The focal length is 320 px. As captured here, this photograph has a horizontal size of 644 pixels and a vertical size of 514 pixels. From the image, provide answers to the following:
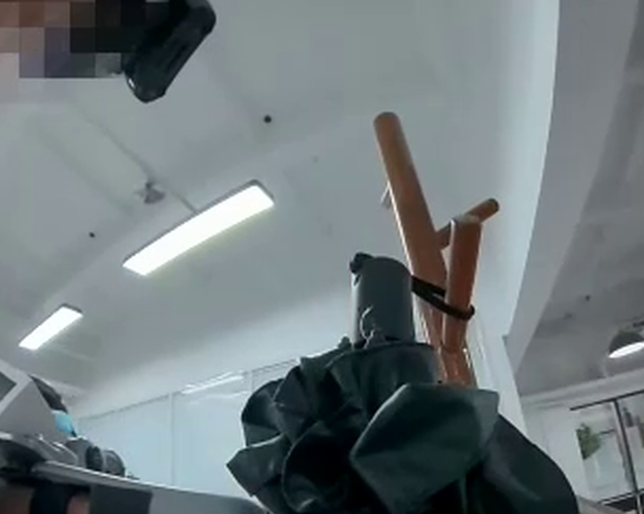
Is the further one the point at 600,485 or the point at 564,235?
the point at 600,485

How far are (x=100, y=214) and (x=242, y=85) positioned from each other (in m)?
1.817

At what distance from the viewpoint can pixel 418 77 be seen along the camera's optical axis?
2.273 meters

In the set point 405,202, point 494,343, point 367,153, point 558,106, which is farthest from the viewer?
point 367,153

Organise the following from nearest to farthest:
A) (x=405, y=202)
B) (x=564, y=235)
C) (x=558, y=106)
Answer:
(x=405, y=202)
(x=558, y=106)
(x=564, y=235)

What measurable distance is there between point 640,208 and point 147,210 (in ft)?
15.863

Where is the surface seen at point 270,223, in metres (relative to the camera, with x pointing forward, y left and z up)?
(3.133, 0.481, 0.321)

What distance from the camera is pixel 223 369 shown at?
3176 millimetres

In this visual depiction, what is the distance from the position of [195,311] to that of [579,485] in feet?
20.271

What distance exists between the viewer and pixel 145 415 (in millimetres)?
3304

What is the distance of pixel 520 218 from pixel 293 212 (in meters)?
2.074

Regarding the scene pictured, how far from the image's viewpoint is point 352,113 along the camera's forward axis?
98.53 inches

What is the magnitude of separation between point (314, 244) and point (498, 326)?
6.181 ft

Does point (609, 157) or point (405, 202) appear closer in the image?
point (405, 202)

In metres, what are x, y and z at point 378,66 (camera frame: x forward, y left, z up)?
(2.245, -0.341, 1.359)

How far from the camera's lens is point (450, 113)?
2400mm

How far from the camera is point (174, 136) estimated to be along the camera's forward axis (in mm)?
2579

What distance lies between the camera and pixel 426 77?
2.259m

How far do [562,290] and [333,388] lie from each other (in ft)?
15.709

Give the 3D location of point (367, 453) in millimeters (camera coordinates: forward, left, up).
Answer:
(73, -11, -51)

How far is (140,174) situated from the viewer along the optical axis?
274.5 centimetres

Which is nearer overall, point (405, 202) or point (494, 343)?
point (405, 202)

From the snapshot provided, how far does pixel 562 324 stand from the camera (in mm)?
3970
